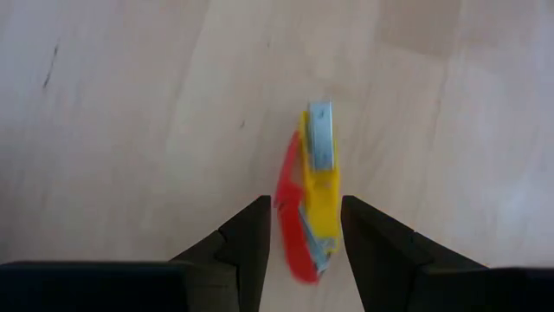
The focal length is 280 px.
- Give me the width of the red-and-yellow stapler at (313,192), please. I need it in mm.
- 32 millimeters
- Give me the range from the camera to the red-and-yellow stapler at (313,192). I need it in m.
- 0.139 meters
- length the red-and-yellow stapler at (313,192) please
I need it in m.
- 0.090 meters
